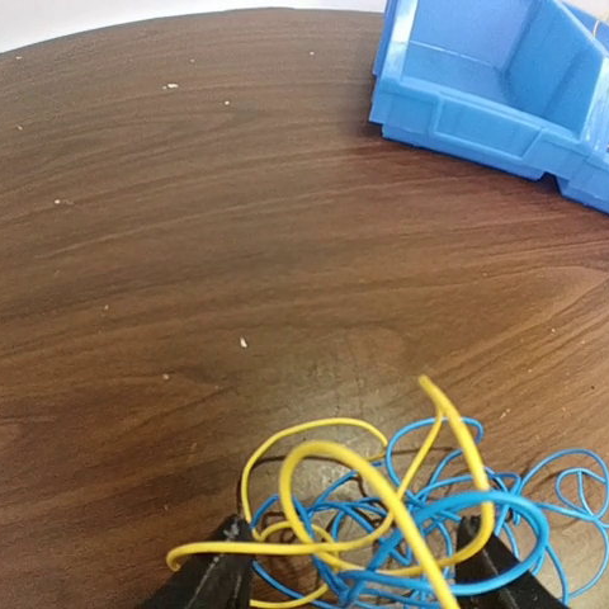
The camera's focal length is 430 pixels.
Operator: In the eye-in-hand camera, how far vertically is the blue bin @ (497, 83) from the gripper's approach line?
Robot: Up 151 mm.
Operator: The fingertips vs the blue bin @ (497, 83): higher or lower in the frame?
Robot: Lower.
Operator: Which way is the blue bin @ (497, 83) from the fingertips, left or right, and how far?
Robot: Right 149 mm.
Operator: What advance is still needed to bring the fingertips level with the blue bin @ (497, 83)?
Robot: 385 mm.
